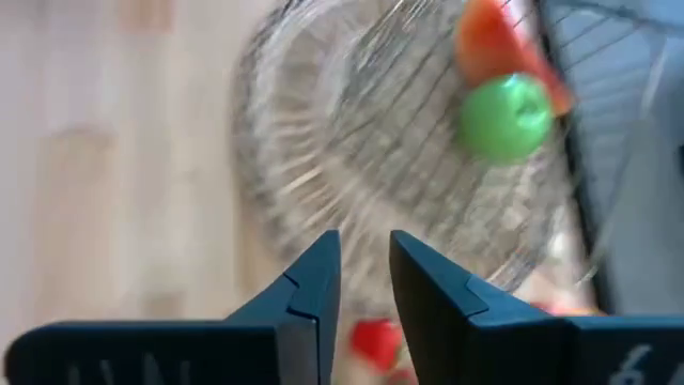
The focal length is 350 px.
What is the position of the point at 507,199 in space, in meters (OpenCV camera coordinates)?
(0.184, 0.006, 0.385)

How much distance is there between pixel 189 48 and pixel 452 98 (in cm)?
26.6

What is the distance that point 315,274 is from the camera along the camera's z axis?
75 millimetres

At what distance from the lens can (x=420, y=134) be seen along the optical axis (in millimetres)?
358

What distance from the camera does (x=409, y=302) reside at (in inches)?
3.37

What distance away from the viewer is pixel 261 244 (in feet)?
0.94

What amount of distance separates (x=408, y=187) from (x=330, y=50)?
0.502ft

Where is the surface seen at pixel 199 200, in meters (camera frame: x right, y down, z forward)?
(-0.113, 0.005, 0.275)

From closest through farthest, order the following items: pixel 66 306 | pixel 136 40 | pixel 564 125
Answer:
pixel 66 306
pixel 136 40
pixel 564 125

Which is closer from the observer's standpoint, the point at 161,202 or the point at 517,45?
the point at 161,202

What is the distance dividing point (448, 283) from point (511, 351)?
2.5cm

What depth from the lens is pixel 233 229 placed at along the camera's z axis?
28.1 cm

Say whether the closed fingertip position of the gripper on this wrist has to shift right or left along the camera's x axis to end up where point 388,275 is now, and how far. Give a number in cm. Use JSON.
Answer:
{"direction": "right", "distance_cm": 3.2}

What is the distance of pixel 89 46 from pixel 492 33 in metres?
0.36

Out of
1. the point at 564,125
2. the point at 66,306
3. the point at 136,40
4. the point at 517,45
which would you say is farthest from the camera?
the point at 564,125

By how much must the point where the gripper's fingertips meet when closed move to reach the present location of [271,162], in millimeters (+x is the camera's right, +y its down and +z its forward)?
(-70, -45, 185)

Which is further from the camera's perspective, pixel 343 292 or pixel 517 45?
pixel 517 45

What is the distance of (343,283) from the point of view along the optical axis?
0.962 ft

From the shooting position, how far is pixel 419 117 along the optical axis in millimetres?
360

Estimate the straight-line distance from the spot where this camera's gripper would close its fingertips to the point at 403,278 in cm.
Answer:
2.0

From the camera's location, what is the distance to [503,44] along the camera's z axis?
1.145 feet

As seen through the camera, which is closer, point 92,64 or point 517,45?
point 92,64

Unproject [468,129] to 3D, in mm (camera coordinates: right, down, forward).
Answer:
(129, -65, 352)

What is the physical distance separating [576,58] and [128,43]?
535mm

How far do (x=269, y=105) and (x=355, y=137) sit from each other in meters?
0.08

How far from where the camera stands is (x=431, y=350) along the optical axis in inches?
2.90

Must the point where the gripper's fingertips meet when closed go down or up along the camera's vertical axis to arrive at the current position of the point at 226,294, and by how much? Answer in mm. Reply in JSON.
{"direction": "down", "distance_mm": 61}
